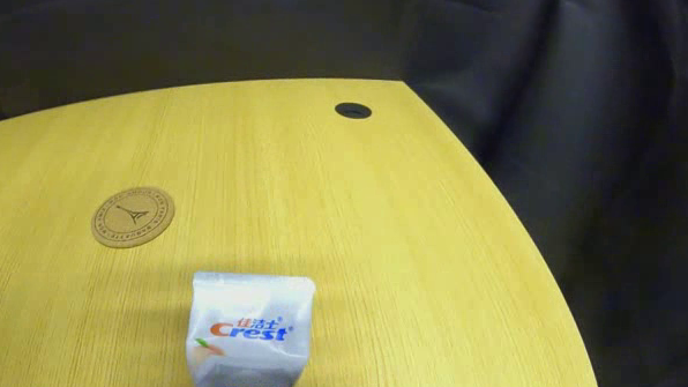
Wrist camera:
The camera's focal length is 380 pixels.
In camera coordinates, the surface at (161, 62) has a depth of 533 millimetres.
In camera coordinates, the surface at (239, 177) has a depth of 404 millimetres.
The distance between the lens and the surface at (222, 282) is 110 millimetres.
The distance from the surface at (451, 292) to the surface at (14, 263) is 428 millimetres.
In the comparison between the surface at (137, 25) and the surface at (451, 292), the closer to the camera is the surface at (451, 292).
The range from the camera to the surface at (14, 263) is 258 millimetres.
